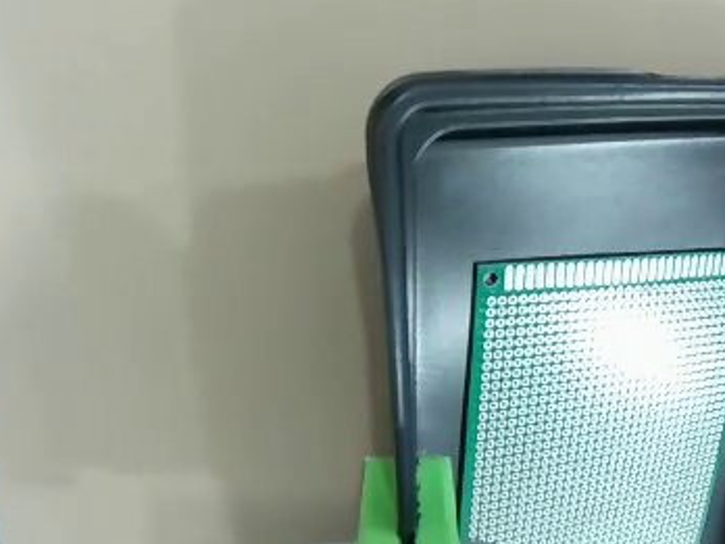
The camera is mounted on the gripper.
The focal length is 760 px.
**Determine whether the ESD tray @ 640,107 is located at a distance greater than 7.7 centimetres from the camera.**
yes

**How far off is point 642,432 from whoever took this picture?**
16.6 centimetres

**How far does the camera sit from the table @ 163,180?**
14.4 centimetres

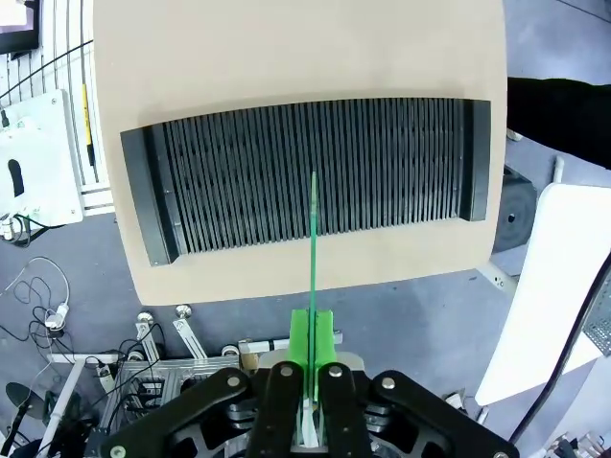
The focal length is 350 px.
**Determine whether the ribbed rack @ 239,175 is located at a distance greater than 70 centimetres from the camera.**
no

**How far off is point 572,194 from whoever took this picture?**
55.4 centimetres

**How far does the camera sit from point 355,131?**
42.6 centimetres

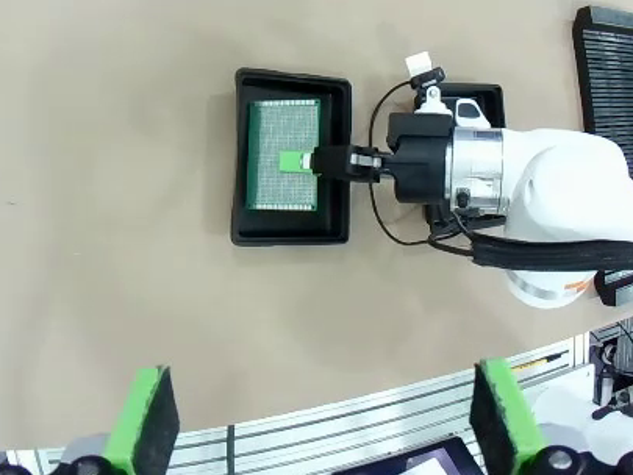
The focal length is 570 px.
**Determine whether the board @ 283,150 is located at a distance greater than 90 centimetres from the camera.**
no

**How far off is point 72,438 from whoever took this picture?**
56.9 centimetres

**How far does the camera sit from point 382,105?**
67.9 centimetres

